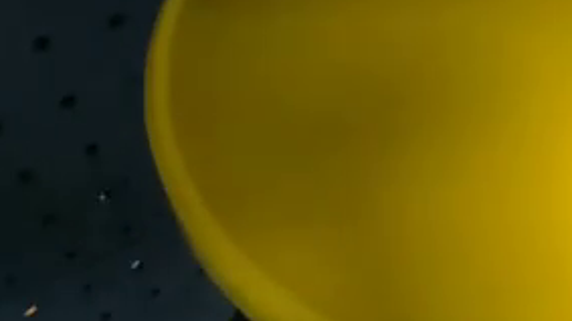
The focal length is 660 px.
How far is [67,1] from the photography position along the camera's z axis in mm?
256

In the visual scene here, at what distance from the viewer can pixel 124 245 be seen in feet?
1.081

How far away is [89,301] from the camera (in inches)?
13.17

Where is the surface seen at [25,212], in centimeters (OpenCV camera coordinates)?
(-10.5, 2.3, 29.7)

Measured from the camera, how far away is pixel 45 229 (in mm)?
306

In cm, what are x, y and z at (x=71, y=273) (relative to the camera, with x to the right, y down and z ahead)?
(-9.5, 5.3, 32.4)

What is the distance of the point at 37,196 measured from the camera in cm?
29.6

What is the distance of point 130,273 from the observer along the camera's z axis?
0.338 metres

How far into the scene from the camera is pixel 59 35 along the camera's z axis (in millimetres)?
262

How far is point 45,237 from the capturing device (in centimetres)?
30.8

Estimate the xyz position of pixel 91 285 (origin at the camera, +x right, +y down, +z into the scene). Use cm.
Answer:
(-8.9, 6.0, 33.1)

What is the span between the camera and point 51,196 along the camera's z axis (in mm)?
299
